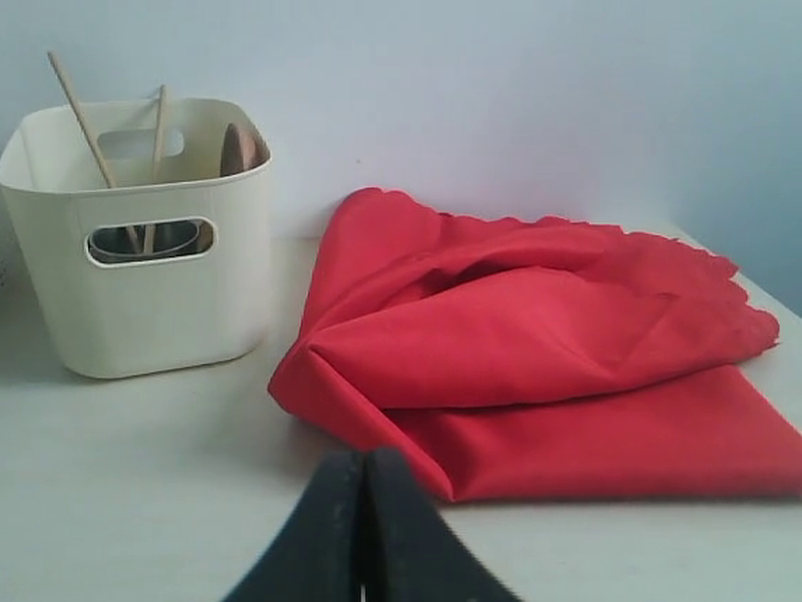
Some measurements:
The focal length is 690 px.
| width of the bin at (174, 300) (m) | 0.160 |
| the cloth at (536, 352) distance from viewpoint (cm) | 44.0 |
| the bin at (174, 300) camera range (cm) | 46.7 |
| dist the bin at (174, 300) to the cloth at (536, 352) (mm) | 242 |
